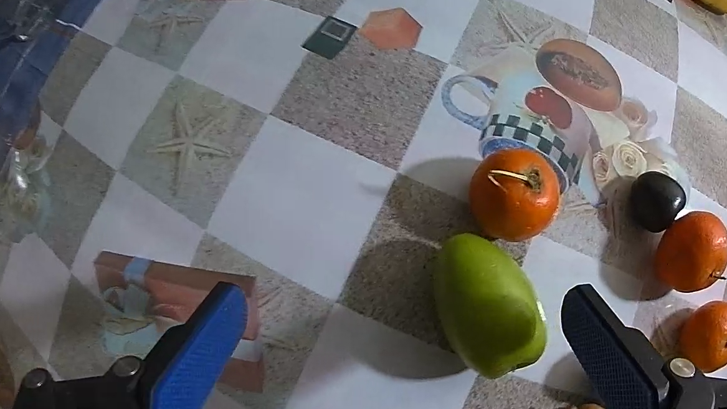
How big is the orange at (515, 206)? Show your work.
True size ≈ 3.6 cm
Opposite edges: (515, 148), (515, 241)
Size in the image = 241 − 148 = 93 px
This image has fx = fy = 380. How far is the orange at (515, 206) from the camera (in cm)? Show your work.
Depth = focal length × true size ÷ size in the image = 380 × 3.6 ÷ 93 = 14.7 cm
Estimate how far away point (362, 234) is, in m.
0.158
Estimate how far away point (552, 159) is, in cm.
17.2
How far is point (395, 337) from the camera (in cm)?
14.5
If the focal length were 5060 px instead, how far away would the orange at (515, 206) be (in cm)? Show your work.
Depth = focal length × true size ÷ size in the image = 5060 × 3.6 ÷ 93 = 195.9 cm
